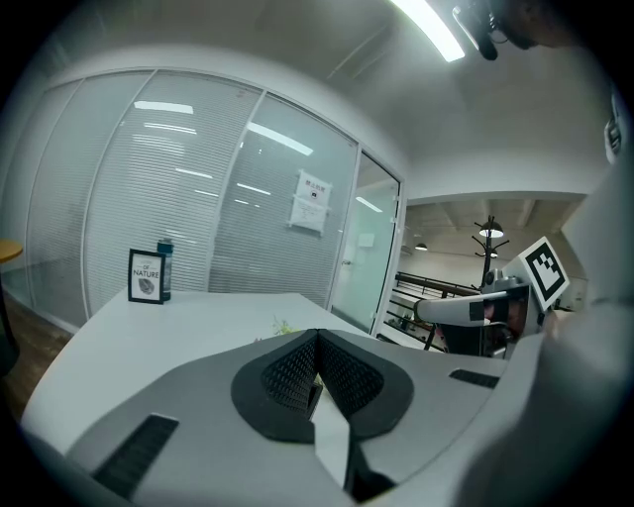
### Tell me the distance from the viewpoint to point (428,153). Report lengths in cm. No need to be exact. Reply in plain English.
The camera is separated from point (428,153) by 181 centimetres.

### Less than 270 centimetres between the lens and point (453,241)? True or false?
False

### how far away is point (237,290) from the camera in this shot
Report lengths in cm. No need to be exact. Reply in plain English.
Point (237,290) appears at a camera distance of 102 centimetres.

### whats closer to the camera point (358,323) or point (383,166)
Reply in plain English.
Between point (358,323) and point (383,166), the one that comes first in depth is point (383,166).

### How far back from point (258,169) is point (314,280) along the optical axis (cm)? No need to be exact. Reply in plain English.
From the camera, point (314,280) is more distant than point (258,169) by 36 centimetres.

